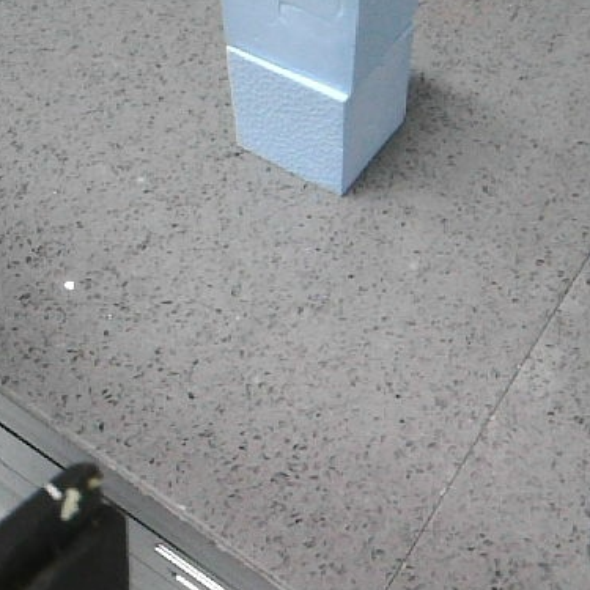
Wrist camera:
- To get the tool pointing straight at the block at (313, 129), which way do I go and by how much, in centimetres? Roughly is fine.
- left by 2cm, up by 2cm
- Along the gripper's pointing direction, would the block at (313, 129) lie beyond a 53cm advance?
- no
